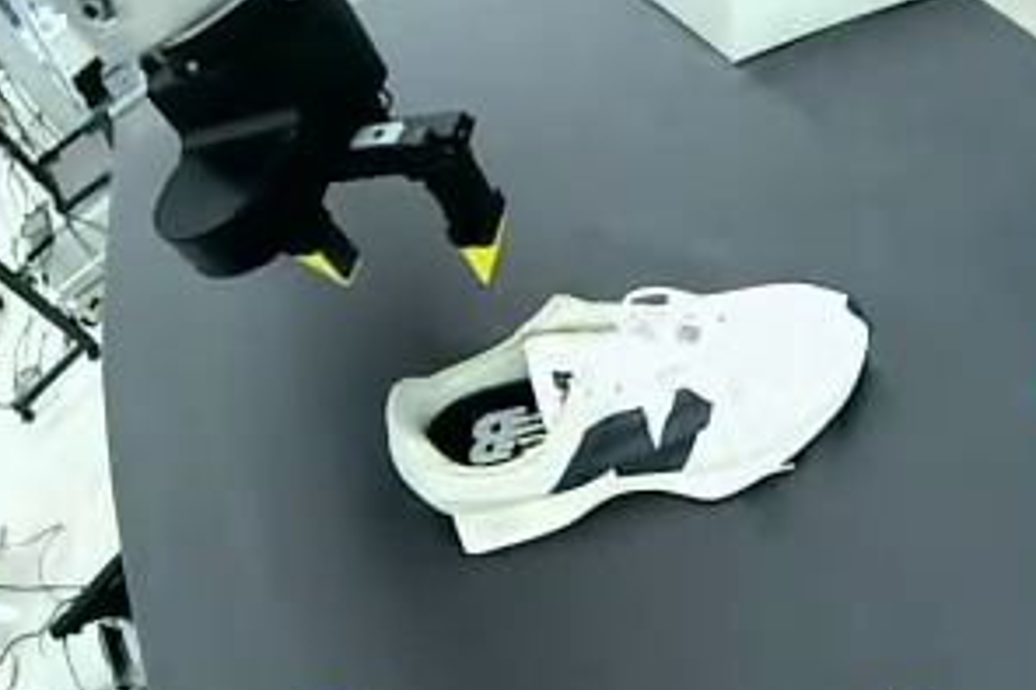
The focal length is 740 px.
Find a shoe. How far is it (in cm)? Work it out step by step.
Position in the image: (666, 390)
Opposite edges: (390, 455), (865, 347)
Apparent span = √((865 − 390)² + (455 − 347)²) = 487 px
True span ≈ 28.3 cm
Distance = focal length × true span / apparent span = 740 × 28.3 / 487 = 43.0 cm
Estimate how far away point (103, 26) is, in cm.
16.2
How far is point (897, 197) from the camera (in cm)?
51.5
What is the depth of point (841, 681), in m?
0.388
